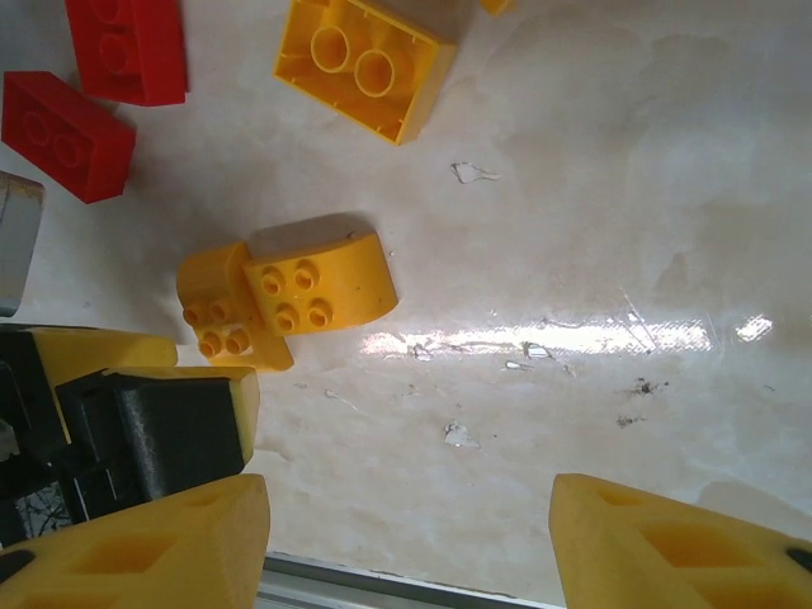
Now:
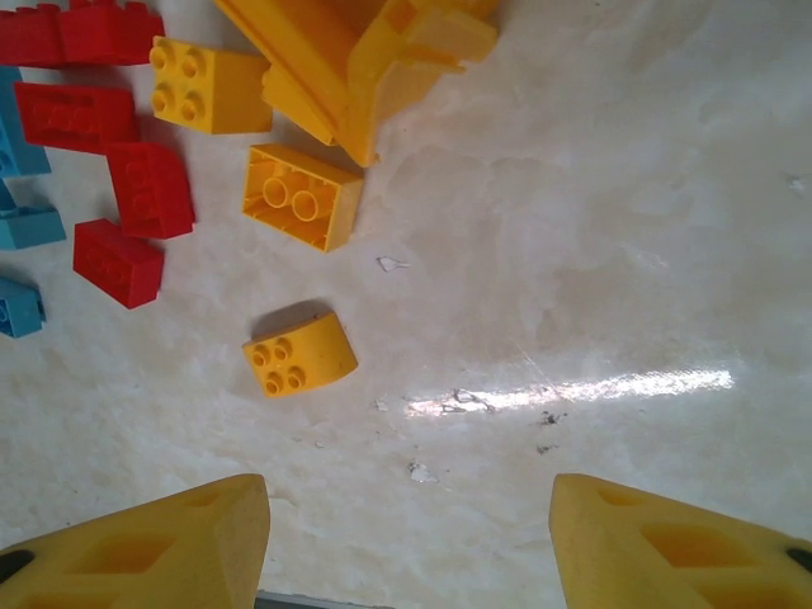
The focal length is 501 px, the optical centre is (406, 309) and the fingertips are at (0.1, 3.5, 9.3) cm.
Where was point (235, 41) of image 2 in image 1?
out of view
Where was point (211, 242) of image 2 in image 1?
[207, 123]
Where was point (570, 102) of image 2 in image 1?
out of view
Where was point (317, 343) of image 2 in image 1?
[353, 271]
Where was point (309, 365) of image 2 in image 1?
[340, 298]
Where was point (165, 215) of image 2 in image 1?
[150, 71]
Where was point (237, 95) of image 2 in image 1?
out of view
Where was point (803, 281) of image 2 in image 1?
out of view
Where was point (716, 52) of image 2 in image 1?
out of view
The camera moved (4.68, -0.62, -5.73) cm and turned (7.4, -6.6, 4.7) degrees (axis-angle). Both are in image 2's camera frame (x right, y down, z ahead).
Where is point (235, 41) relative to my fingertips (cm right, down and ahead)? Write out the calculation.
In image 1: out of view, so can't triangulate
Estimated depth ≈ 22.6 cm
Right of the camera ≈ -7.8 cm
Down from the camera ≈ -12.3 cm
From the fingertips = (right, down, depth) − fingertips = (-7.8, -12.3, 22.6) − (0.1, 3.5, 9.3) = (-7.9, -15.8, 13.3) cm
Between the fingers? no
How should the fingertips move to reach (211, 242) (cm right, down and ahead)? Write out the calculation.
In image 1: (207, 123)
Lens distortion: small
Corrected for the turn = (207, 123) rotated by (-7.4, 6.6, -4.7) degrees = (266, 212)
Parallax in x = 266 − 211 = 55 px
Pixels from centre = 266 − 406 = -140 px
Depth = (focal length × move right − pixels from centre × move ahead) ÷ parallax = (501 × 4.68 − (-140) × (-5.73)) ÷ 55 = (2344.68 − 802.2) ÷ 55 = 1542.48 ÷ 55 = 28.0 cm
Right of the camera = (x − centre x) × depth ÷ focal length = (211 − 406) × 28.0 ÷ 501 = -10.9 cm
Down from the camera = (y − centre y) × depth ÷ focal length = (242 − 309) × 28.0 ÷ 501 = -3.7 cm
From the fingertips = (right, down, depth) − fingertips = (-10.9, -3.7, 28.0) − (0.1, 3.5, 9.3) = (-11.0, -7.2, 18.7) cm
Between the fingers? no
